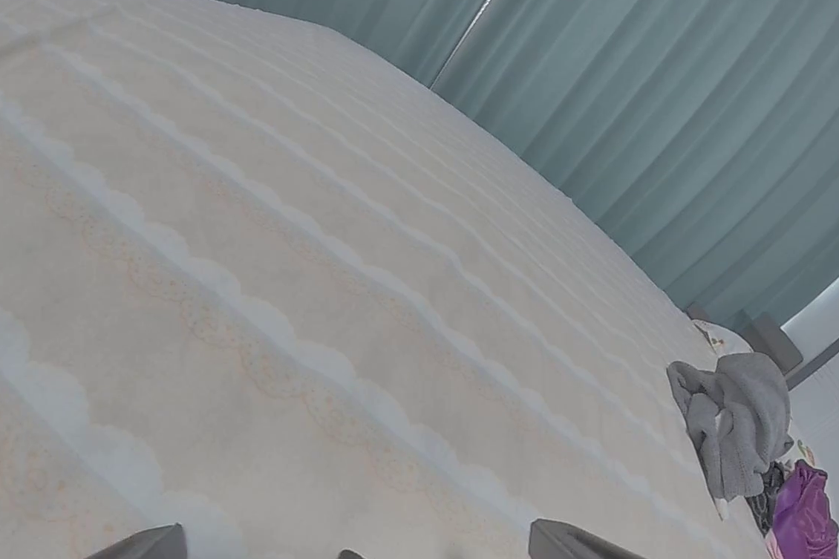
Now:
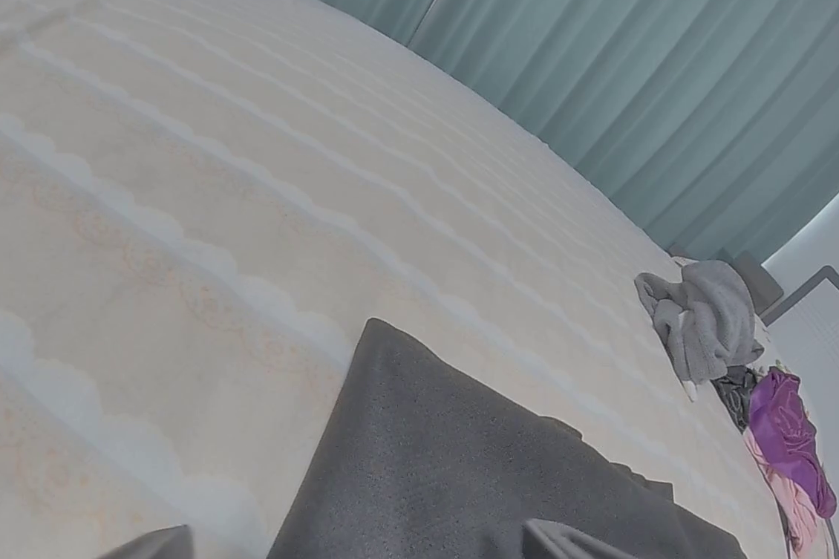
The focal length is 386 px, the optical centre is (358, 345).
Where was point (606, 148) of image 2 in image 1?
[630, 203]
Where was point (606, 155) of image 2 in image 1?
[630, 211]
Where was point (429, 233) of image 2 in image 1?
[449, 361]
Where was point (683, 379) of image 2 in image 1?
[715, 496]
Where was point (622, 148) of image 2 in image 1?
[646, 204]
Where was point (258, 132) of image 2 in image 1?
[235, 212]
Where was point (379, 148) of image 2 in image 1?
[393, 226]
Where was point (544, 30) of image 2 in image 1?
[572, 79]
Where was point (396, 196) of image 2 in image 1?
[409, 303]
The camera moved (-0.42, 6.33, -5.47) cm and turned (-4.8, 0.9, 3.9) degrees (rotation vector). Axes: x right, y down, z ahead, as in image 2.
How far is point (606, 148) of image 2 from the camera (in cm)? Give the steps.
In image 1: (630, 203)
Lens distortion: too large to triangulate
Estimated depth ≈ 119.2 cm
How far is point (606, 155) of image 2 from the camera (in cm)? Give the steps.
In image 1: (630, 211)
Lens distortion: too large to triangulate
Estimated depth ≈ 120.9 cm
